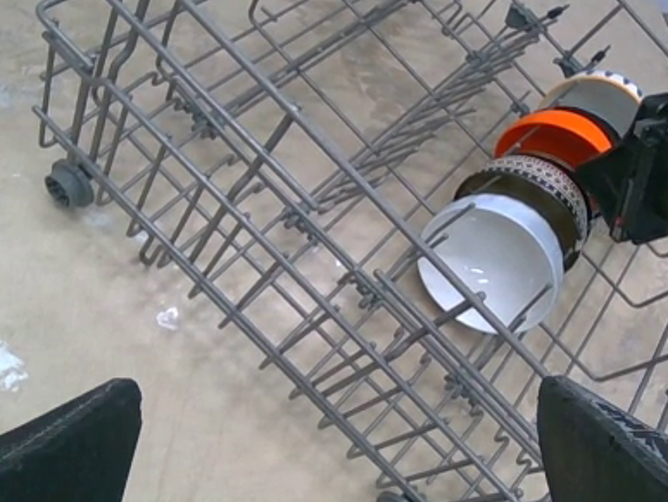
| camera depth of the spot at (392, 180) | 63.1 centimetres |
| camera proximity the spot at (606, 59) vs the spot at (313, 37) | the spot at (313, 37) |
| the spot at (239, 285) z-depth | 52.4 centimetres |
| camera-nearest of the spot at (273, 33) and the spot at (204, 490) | the spot at (204, 490) |
